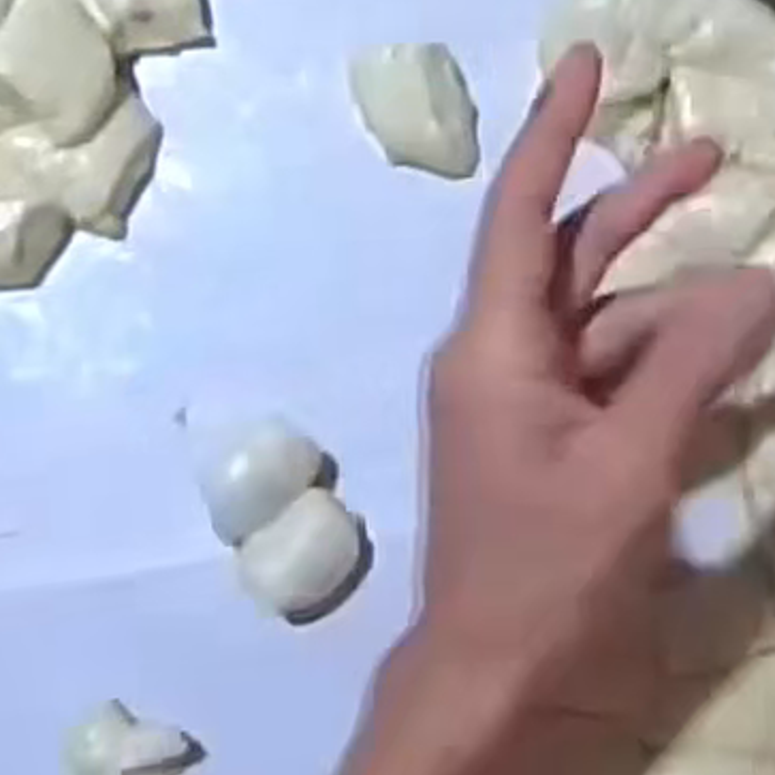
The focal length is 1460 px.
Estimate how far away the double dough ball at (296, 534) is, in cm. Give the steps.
Endpoints: (238, 429), (334, 609)
Real span ≈ 6.7 cm
Apparent span = sqrt((334 - 238)^2 + (609 - 429)^2) = 204 px
Depth = focal length * real span / apparent span = 1460 * 6.7 / 204 = 48.0 cm
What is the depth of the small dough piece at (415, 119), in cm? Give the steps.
Endpoints: (435, 43), (435, 177)
Real span ≈ 4.5 cm
Apparent span = 177 - 43 = 134 px
Depth = focal length * real span / apparent span = 1460 * 4.5 / 134 = 49.0 cm
